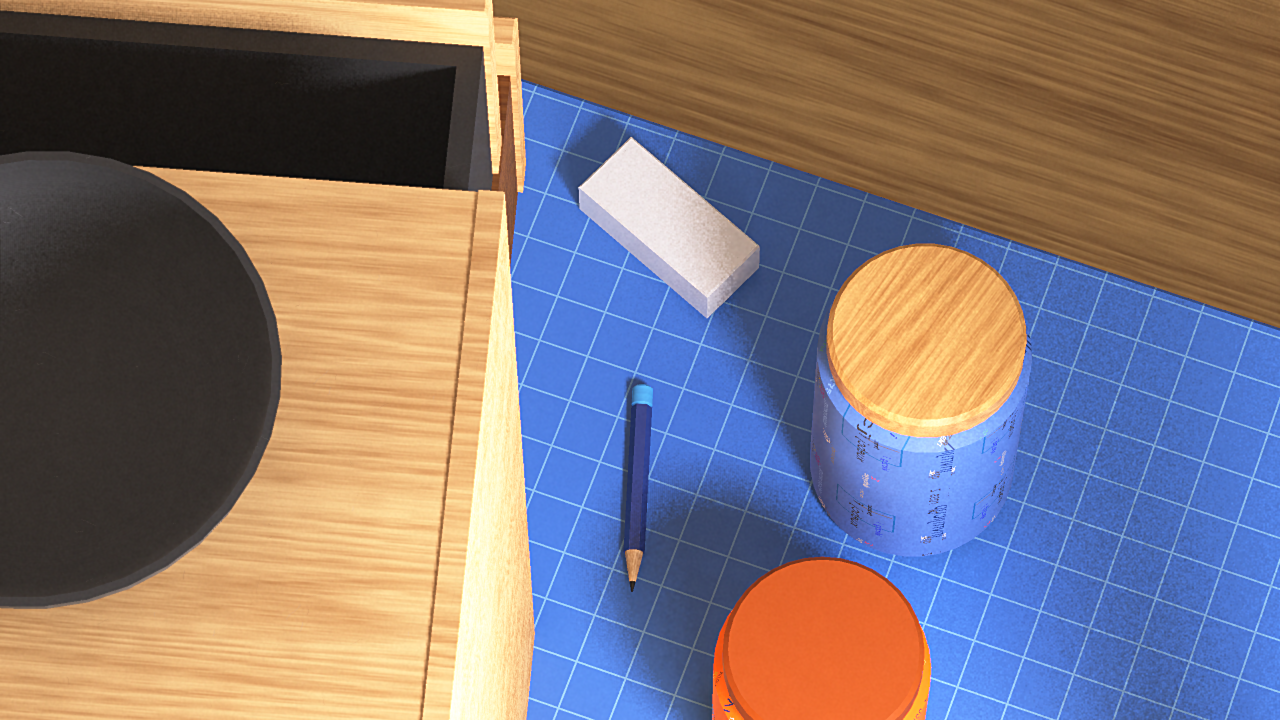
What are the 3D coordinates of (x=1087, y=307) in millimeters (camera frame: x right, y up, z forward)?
(179, 21, 2084)

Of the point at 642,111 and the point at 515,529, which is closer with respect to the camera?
the point at 515,529

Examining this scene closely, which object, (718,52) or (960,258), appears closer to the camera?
(960,258)

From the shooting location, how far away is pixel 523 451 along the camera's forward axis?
81.16 inches

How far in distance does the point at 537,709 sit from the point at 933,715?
15.3cm

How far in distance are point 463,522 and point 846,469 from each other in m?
0.398

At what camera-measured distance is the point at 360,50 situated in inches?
67.26

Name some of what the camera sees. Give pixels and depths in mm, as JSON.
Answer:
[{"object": "pencil", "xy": [637, 479], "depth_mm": 2048}, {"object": "jar", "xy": [919, 399], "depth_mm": 1923}]

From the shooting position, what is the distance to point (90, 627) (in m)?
1.596

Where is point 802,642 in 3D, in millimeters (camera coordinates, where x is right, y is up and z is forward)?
(60, -104, 1930)

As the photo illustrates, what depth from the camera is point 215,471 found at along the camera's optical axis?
159.9 centimetres

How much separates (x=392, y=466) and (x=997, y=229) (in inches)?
52.35

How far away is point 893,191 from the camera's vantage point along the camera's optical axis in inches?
115.01

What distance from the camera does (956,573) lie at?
80.35 inches

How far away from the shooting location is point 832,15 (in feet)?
9.724

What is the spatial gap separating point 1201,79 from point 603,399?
954 millimetres

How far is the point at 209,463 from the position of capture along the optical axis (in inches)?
63.11

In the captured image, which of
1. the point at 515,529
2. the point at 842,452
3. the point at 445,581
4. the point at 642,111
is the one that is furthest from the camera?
the point at 642,111
